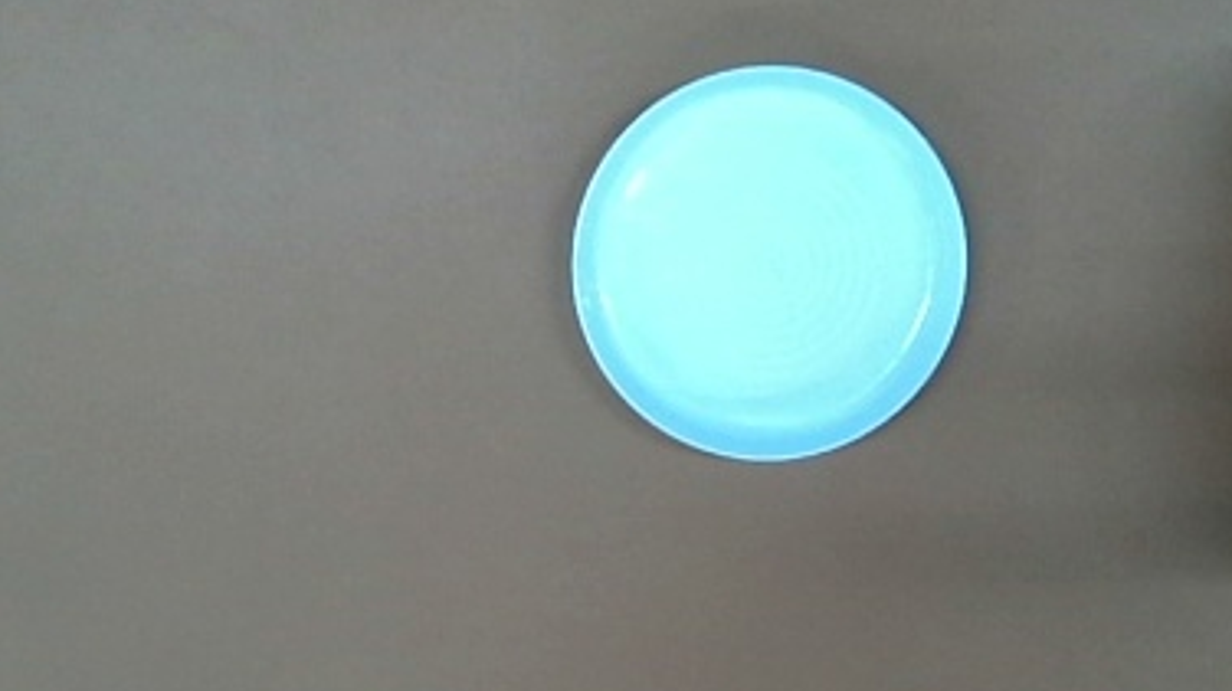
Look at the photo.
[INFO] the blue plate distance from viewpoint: 61.3 cm
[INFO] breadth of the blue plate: 18.9 cm
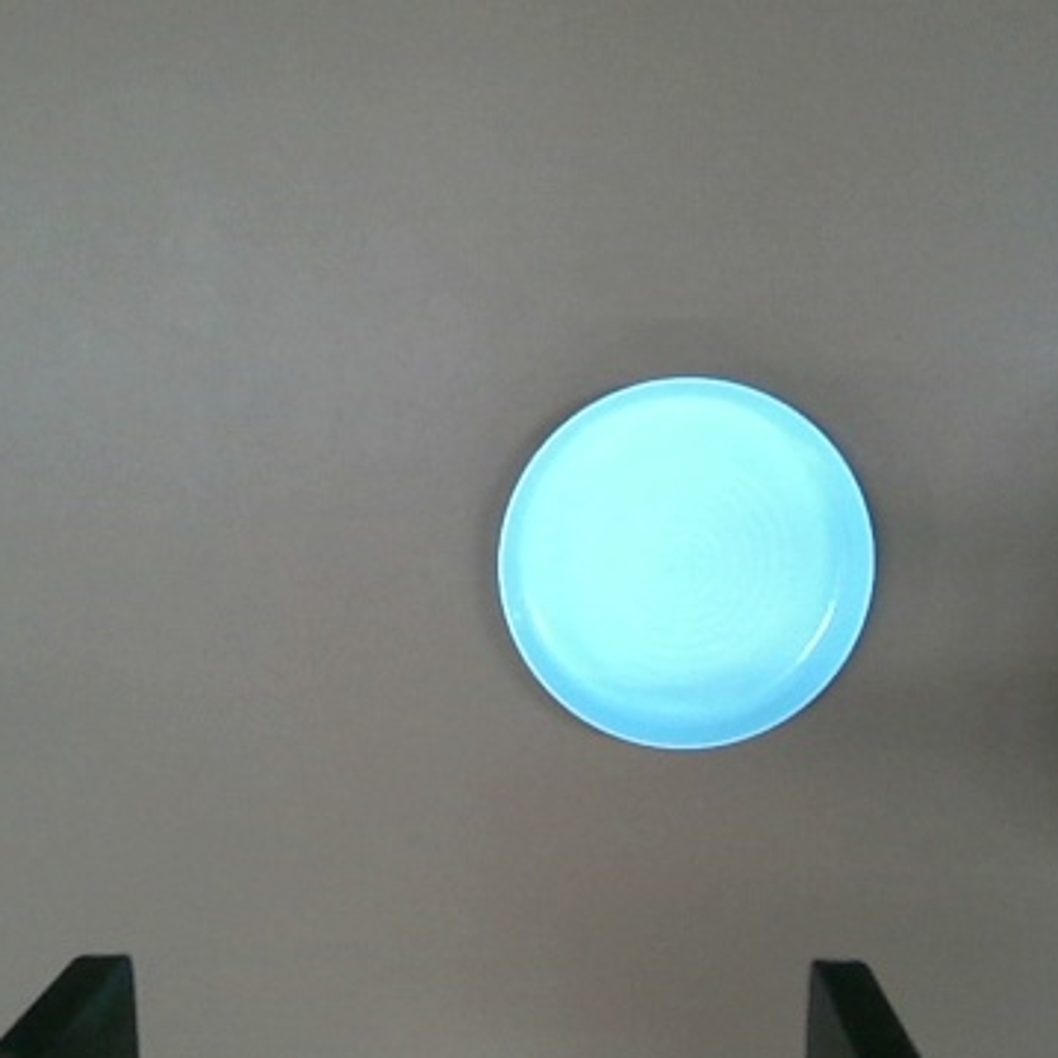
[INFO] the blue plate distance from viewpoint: 58.1 cm
